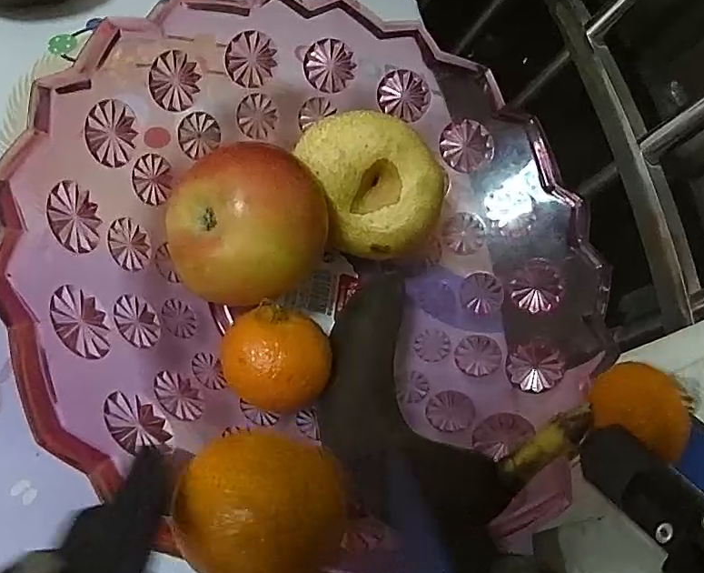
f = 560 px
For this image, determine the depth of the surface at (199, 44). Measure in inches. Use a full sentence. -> The surface at (199, 44) has a depth from the camera of 9.4 inches.
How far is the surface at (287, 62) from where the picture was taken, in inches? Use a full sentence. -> The surface at (287, 62) lies at roughly 10.6 inches from the camera.
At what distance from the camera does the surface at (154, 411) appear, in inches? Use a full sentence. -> As far as I can tell, the surface at (154, 411) is 7.4 inches from the camera.
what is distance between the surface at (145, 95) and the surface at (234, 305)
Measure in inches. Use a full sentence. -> The actual distance between the surface at (145, 95) and the surface at (234, 305) is close to 4.0 inches.
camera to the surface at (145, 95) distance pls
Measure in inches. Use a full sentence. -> The range from the camera to the surface at (145, 95) is 8.9 inches.
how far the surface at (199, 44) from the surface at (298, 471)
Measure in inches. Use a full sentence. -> A string stretched from the surface at (199, 44) to the surface at (298, 471) would measure 8.4 inches.
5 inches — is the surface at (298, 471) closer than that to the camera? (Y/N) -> Y
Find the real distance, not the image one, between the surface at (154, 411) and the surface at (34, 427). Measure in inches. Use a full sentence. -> The surface at (154, 411) and the surface at (34, 427) sit about 2.1 inches from each other.
